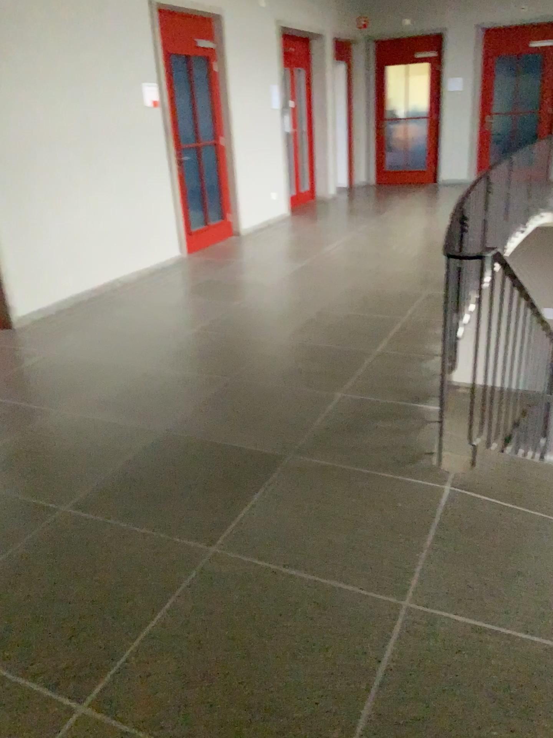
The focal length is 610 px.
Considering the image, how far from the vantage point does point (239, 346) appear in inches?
158

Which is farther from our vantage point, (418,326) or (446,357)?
(418,326)

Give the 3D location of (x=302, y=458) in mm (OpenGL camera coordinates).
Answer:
(119, -427, -2691)

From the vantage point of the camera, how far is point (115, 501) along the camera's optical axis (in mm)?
2447

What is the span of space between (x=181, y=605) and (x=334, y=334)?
8.18ft

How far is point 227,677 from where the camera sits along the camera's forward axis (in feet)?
5.46

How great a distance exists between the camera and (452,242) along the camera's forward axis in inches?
128

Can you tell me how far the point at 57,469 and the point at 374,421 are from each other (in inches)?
58.0

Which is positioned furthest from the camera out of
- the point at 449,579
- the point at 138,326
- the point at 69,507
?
the point at 138,326

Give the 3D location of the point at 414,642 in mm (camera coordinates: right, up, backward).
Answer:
(394, -795, -1733)

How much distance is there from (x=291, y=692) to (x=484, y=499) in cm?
111

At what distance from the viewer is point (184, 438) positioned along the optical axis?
2.89m

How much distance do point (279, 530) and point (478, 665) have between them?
2.68 ft

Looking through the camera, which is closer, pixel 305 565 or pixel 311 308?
pixel 305 565

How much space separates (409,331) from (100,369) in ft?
6.60

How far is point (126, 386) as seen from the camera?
11.5 feet

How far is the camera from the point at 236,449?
2.78m

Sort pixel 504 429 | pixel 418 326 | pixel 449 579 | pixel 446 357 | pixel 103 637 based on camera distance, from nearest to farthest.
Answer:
pixel 103 637 < pixel 449 579 < pixel 504 429 < pixel 446 357 < pixel 418 326

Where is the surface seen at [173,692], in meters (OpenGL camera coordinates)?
(-0.27, -0.87, -1.62)

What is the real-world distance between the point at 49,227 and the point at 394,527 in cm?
387

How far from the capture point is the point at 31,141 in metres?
4.72

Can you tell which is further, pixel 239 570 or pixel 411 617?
pixel 239 570

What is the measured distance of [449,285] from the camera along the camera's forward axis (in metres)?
3.19
